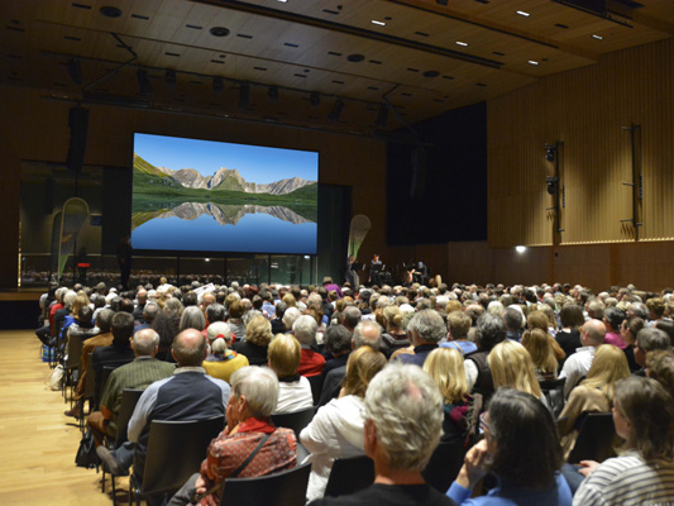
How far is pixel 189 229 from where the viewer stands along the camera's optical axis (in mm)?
17531

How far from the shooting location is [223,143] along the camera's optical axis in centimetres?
1793

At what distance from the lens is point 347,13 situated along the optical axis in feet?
38.2

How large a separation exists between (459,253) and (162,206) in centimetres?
997

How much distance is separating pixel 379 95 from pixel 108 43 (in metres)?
8.12

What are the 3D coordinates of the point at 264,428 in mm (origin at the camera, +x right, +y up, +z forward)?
(-305, -741, 2343)

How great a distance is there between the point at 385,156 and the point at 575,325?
17.2m

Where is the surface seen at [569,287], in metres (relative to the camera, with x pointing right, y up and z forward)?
(5.87, -0.88, 14.07)

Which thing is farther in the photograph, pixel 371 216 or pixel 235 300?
pixel 371 216

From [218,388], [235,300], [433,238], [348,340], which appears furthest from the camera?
[433,238]

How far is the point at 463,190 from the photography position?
61.6 feet

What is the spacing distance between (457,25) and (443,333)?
392 inches

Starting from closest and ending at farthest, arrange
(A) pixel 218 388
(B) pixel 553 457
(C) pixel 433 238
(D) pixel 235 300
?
(B) pixel 553 457 < (A) pixel 218 388 < (D) pixel 235 300 < (C) pixel 433 238

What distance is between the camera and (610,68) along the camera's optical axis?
1425 cm

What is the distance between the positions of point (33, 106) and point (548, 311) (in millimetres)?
16171

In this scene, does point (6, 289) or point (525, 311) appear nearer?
point (525, 311)

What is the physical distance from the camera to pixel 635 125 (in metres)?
13.6

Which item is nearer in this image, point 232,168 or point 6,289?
point 6,289

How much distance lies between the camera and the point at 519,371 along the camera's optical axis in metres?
2.85

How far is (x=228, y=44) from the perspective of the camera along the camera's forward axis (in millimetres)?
13504

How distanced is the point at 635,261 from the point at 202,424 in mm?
14062

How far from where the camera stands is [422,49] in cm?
1337

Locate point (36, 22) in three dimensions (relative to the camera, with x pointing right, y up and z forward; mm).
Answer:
(-6613, 5071, 12120)
